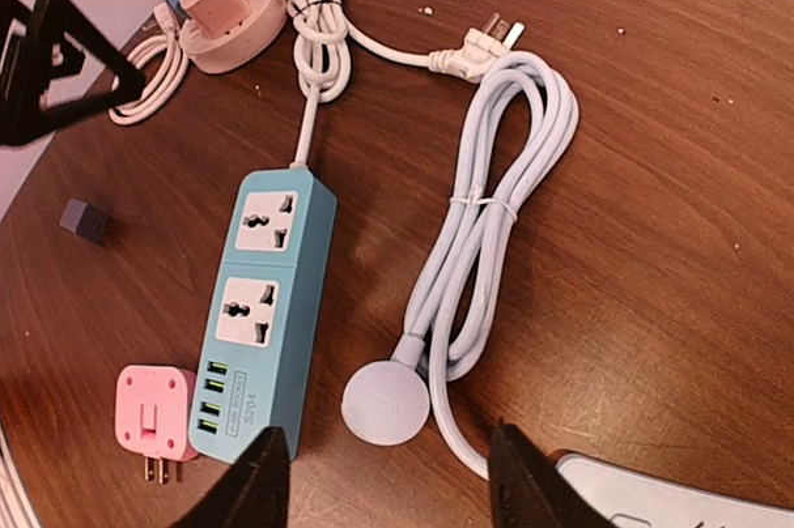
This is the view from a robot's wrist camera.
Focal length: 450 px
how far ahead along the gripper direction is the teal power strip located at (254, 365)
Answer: Approximately 9.1 cm.
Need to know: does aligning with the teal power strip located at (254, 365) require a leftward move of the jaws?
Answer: Yes.
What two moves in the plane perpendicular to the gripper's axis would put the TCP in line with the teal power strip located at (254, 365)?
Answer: Left: 6.3 cm; down: 6.0 cm.
